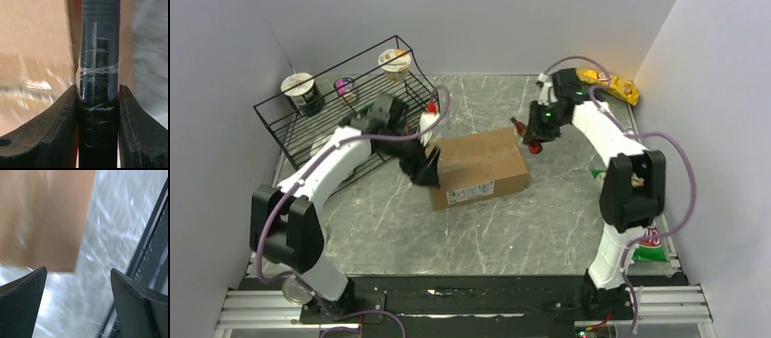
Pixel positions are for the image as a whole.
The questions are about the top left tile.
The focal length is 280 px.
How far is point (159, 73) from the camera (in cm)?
25.2
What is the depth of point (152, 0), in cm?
22.8
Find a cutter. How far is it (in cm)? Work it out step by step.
Pixel: (99, 31)
Endpoints: (80, 59), (118, 59)
Span in pixels = 118 − 80 = 38 px
Actual span ≈ 1.7 cm
Depth = focal length × actual span / span in pixels = 280 × 1.7 / 38 = 12.5 cm
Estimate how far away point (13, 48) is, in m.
0.165
